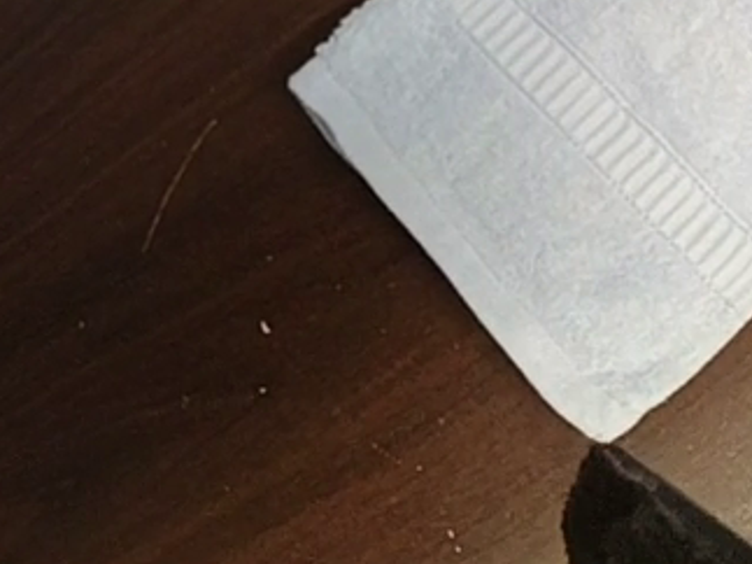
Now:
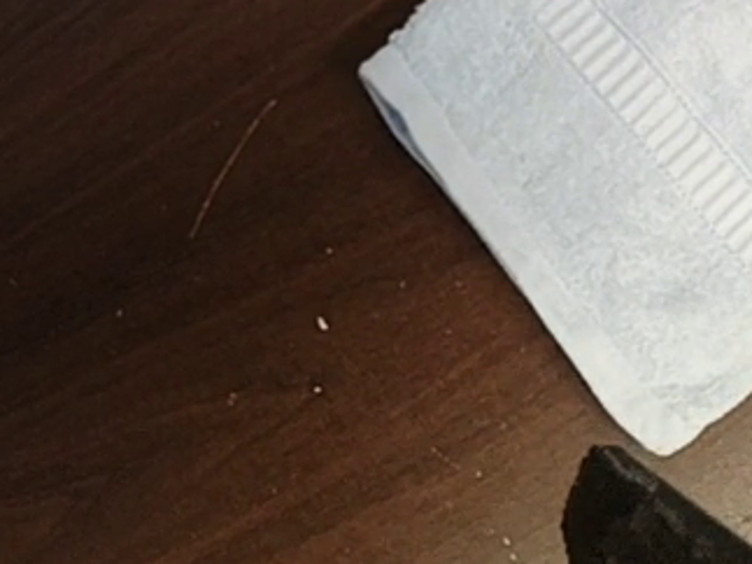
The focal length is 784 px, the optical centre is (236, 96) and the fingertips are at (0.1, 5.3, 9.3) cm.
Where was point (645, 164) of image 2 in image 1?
[572, 156]
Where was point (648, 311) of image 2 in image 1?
[580, 299]
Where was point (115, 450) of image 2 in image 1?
[82, 454]
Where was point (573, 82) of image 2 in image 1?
[498, 81]
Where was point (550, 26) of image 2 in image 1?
[474, 29]
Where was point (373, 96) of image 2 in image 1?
[305, 108]
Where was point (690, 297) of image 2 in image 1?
[623, 284]
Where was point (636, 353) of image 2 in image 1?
[571, 341]
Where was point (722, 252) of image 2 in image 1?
[656, 238]
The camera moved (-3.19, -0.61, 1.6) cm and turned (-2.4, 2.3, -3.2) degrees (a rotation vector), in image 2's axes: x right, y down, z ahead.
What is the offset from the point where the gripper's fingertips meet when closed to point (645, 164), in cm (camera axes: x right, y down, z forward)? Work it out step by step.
In image 1: (572, 156)
Lens distortion: too large to triangulate
Estimated depth ~ 22.2 cm
Right of the camera ~ 12.8 cm
Down from the camera ~ 2.1 cm
Offset = (right, down, depth) - fingertips = (12.8, 2.1, 22.2) - (0.1, 5.3, 9.3) = (12.7, -3.2, 12.9) cm
Between the fingers? no
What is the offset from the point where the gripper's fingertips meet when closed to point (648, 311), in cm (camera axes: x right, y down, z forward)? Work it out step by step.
In image 1: (580, 299)
Lens distortion: too large to triangulate
Estimated depth ~ 20.8 cm
Right of the camera ~ 12.4 cm
Down from the camera ~ 6.5 cm
Offset = (right, down, depth) - fingertips = (12.4, 6.5, 20.8) - (0.1, 5.3, 9.3) = (12.3, 1.2, 11.5) cm
Between the fingers? no
